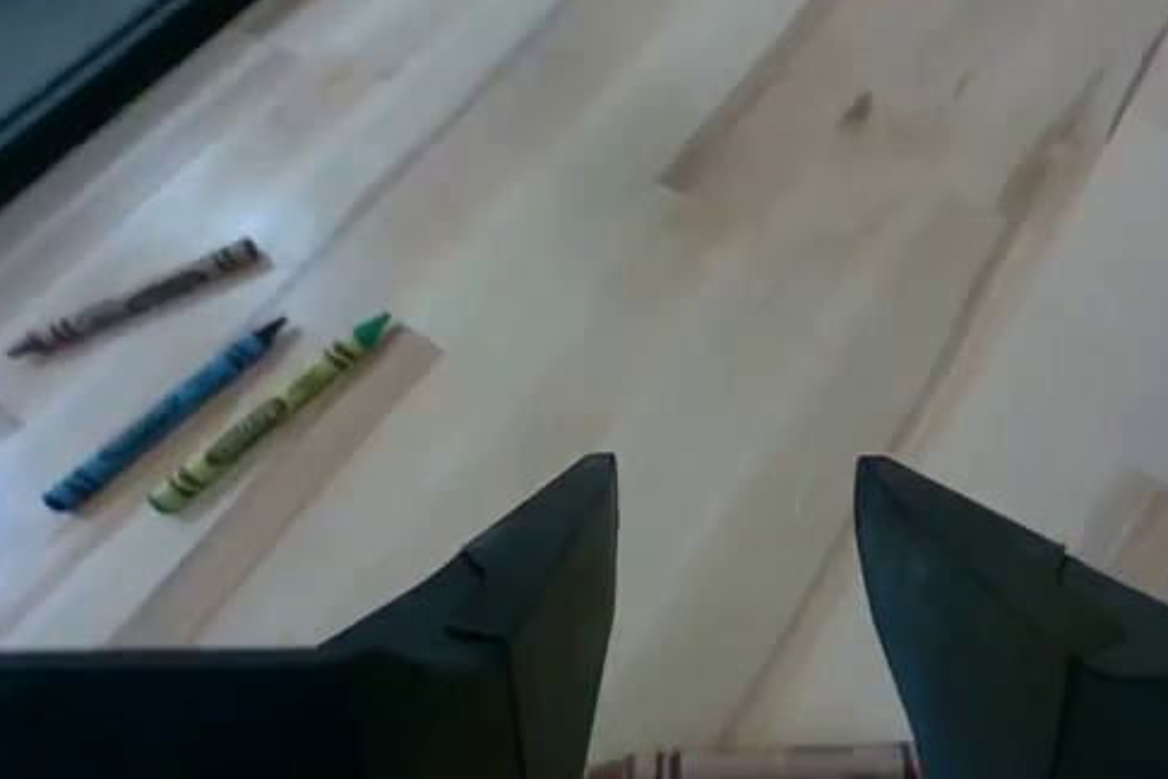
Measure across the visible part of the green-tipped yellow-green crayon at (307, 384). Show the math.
Physical span ≈ 9.3 cm
Opposite edges: (155, 509), (391, 316)
Span in the image = √((391 − 155)² + (509 − 316)²) = 305 px
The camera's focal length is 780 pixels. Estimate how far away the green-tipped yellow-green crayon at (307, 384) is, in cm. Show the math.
Depth = focal length × physical span ÷ span in the image = 780 × 9.3 ÷ 305 = 23.8 cm
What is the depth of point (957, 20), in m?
0.312
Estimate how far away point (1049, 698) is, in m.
0.061
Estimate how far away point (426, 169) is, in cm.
30.2
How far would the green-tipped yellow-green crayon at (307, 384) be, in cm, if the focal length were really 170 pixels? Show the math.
Depth = focal length × physical span ÷ span in the image = 170 × 9.3 ÷ 305 = 5.2 cm
